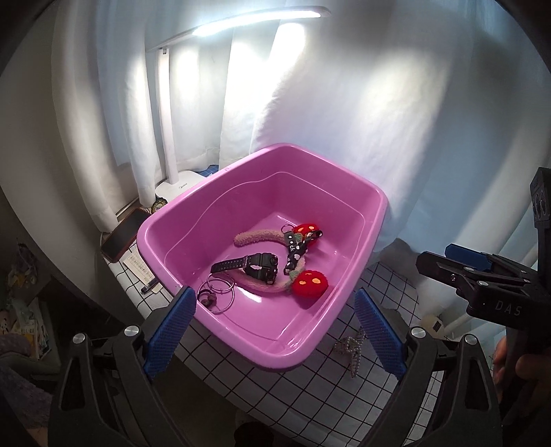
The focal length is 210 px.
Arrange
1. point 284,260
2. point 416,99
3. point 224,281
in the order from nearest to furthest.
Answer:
point 416,99 < point 224,281 < point 284,260

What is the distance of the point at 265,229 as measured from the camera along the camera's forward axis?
495 mm

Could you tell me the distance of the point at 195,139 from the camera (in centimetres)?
50.9

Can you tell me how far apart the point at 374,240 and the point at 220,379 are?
32.4 centimetres

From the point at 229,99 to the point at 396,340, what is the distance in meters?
0.517

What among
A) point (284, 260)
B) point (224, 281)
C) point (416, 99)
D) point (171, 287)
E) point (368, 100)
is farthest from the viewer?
point (284, 260)

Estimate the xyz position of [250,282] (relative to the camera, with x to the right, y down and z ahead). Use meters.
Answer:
(-0.047, 0.097, 0.380)

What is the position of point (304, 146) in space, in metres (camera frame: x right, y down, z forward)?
(0.063, -0.182, 0.433)

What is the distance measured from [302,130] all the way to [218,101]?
26.4 cm

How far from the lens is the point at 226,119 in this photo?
459 millimetres

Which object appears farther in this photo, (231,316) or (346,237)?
(346,237)

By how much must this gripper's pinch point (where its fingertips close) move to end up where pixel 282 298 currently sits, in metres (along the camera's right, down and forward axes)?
(0.013, 0.097, 0.258)

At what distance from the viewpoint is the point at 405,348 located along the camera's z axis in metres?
0.062

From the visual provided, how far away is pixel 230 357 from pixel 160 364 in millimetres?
293

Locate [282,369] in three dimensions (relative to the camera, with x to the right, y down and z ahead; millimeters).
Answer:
(6, 123, 157)

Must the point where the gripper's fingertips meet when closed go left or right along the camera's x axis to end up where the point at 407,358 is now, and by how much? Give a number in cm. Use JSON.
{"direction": "right", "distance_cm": 5.1}

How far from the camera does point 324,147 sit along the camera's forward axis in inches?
16.66

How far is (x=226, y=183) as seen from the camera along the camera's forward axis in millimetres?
337

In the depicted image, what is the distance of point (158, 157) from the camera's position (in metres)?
0.477

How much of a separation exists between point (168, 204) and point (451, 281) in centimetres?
32.1

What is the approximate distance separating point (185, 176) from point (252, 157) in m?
0.298

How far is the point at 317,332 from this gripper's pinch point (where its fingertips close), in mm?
89

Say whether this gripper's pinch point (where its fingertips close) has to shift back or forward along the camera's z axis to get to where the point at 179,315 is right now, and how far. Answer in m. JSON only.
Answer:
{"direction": "back", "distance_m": 0.042}

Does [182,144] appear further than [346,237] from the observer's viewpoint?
Yes

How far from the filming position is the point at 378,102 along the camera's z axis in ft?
0.921

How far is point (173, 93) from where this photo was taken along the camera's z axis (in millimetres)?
369
